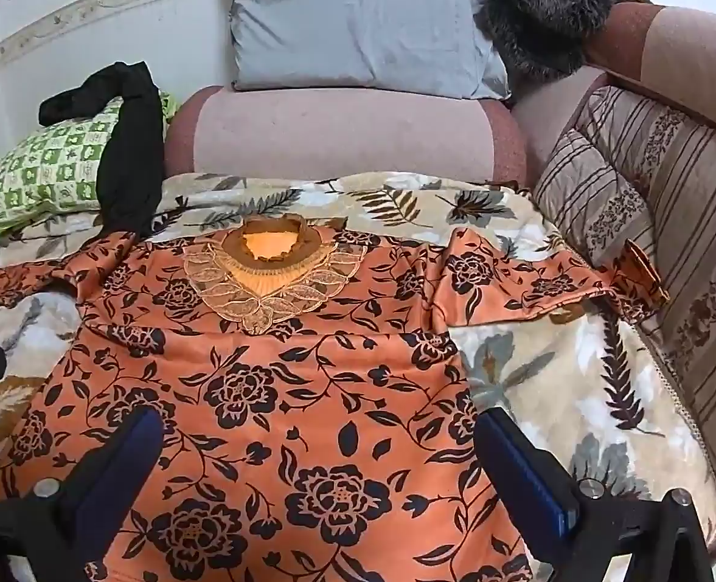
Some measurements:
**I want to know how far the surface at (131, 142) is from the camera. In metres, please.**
0.594 metres

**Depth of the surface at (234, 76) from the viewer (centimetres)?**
82.3 centimetres

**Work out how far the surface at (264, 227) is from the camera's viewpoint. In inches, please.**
22.6 inches

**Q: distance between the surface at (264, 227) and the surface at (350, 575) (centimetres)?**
49.6 centimetres

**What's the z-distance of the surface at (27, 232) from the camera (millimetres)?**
555 millimetres

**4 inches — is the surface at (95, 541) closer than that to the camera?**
Yes

